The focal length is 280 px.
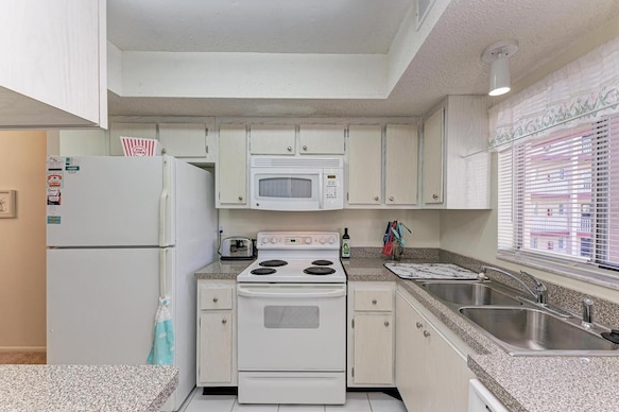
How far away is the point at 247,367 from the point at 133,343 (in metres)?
0.73

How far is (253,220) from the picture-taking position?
2.63 m

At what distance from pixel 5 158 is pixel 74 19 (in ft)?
9.99

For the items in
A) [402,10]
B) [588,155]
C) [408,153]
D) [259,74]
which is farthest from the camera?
[408,153]

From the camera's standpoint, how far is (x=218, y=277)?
1950 millimetres

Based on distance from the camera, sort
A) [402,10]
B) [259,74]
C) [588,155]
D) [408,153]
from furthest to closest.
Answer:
[408,153] > [259,74] > [402,10] > [588,155]

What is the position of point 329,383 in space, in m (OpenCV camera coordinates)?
(0.14, 1.20, 1.86)

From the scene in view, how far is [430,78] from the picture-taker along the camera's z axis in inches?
65.1

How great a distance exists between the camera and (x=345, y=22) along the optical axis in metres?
1.62

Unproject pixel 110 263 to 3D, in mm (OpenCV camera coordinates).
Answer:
(-1205, 354, 1718)

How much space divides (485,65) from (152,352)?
2531 mm

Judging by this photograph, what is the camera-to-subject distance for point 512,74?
1.59 meters

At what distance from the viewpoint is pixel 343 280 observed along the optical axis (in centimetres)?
187

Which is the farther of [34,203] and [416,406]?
[34,203]

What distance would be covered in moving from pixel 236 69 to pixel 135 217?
1182 mm

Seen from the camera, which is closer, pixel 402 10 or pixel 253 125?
pixel 402 10

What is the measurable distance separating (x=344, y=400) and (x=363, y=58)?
2346mm

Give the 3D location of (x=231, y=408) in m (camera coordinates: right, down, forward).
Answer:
(-0.52, 1.36, 1.87)

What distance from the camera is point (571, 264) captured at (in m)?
1.25

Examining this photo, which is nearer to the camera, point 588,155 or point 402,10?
point 588,155

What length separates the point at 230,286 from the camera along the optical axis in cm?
196

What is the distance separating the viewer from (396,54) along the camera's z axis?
1.73 meters

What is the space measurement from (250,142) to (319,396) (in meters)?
1.96
